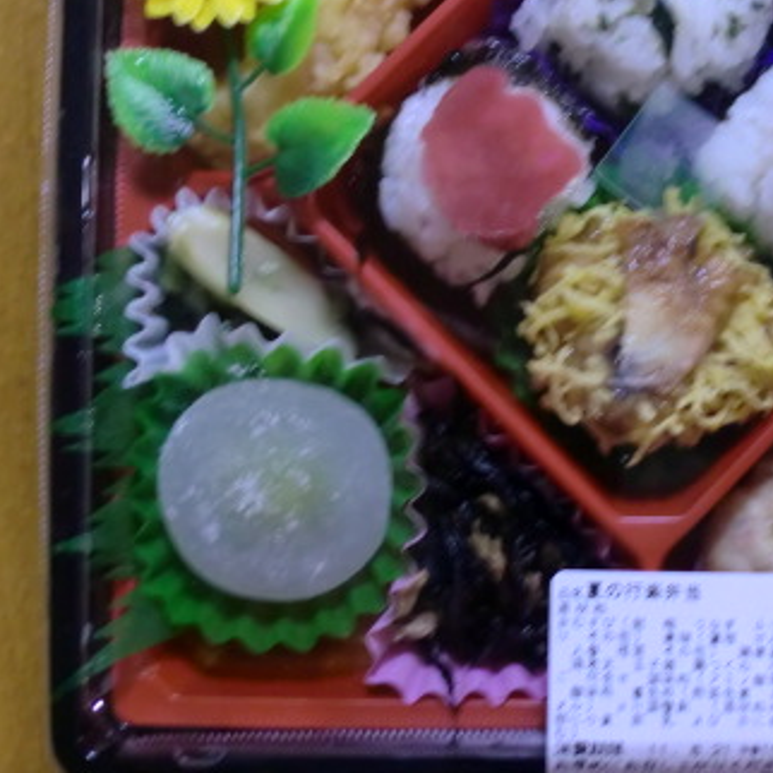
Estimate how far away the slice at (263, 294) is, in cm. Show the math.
Edges: (165, 227), (354, 342)
Physical span ≈ 4.6 cm
Apparent span = √((354 − 165)² + (342 − 227)²) = 221 px
Focal length ≈ 1550 px
Distance = focal length × physical span / apparent span = 1550 × 4.6 / 221 = 32.3 cm
